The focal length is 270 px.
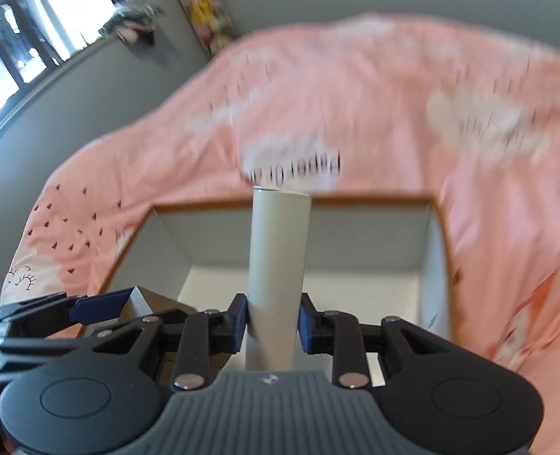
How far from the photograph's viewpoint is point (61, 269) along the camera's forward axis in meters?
0.354

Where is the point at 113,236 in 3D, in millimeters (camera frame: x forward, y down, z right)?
(412, 14, -279)

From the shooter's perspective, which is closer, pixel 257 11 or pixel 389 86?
pixel 389 86

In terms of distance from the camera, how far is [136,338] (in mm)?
75

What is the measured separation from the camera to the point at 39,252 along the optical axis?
36.0 centimetres

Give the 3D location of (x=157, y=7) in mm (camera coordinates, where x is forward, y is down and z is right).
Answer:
(1117, -1272, -688)

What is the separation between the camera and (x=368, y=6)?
1.201 m

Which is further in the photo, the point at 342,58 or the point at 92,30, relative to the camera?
the point at 92,30

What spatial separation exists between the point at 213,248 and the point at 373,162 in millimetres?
220

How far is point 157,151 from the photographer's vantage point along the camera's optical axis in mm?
496

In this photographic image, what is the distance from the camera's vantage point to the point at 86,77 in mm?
1028

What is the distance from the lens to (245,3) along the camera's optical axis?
1.413 meters

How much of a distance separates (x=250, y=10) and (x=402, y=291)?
1.953 meters

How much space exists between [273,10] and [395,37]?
1.231 m

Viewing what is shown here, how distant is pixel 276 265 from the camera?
11.9cm

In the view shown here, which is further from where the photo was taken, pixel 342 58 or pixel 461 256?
pixel 342 58

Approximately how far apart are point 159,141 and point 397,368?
1.937 feet
